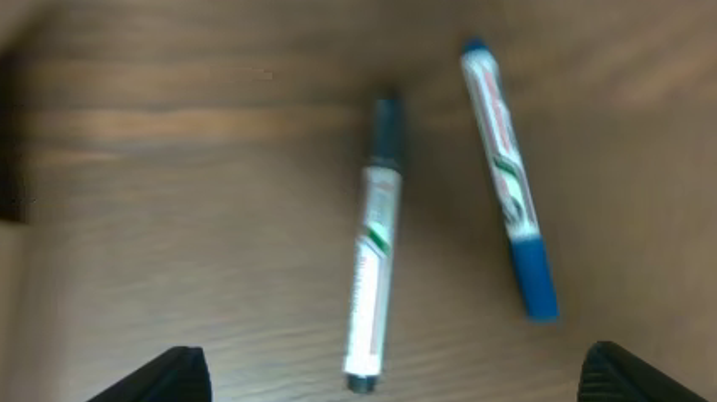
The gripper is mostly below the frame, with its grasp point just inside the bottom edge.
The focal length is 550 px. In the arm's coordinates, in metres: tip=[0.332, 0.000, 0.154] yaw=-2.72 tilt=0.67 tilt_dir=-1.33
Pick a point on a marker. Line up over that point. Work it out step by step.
Marker: at (479, 61)
Where the gripper would land: (341, 340)
Gap right in the image ≈ 0.064 m
Gap up in the image ≈ 0.136 m
Image right, in the arm's axes = (cos(yaw), sin(yaw)) = (cos(-2.72), sin(-2.72)) = (-0.912, -0.409)
Image up, in the arm's axes = (-sin(yaw), cos(yaw)) = (0.409, -0.912)
Move = gap right × image right + gap up × image up = 0.064 × (-0.912, -0.409) + 0.136 × (0.409, -0.912) = (-0.003, -0.150) m
Goal = tip + move = (0.332, 0.000) + (-0.003, -0.150) = (0.329, -0.150) m
Distance to move = √((-0.003)² + (-0.150)²) = 0.150 m
Already lined up (within 0.02 m)? 0.150 ≥ 0.02, so no
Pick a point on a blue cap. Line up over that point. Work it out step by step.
Blue cap: at (526, 249)
Where the gripper would land: (341, 340)
Gap right in the image ≈ 0.086 m
Gap up in the image ≈ 0.043 m
Image right, in the arm's axes = (cos(yaw), sin(yaw)) = (cos(-2.72), sin(-2.72)) = (-0.912, -0.409)
Image up, in the arm's axes = (-sin(yaw), cos(yaw)) = (0.409, -0.912)
Move = gap right × image right + gap up × image up = 0.086 × (-0.912, -0.409) + 0.043 × (0.409, -0.912) = (-0.061, -0.074) m
Goal = tip + move = (0.332, 0.000) + (-0.061, -0.074) = (0.271, -0.074) m
Distance to move = √((-0.061)² + (-0.074)²) = 0.096 m
Already lined up (within 0.02 m)? 0.096 ≥ 0.02, so no
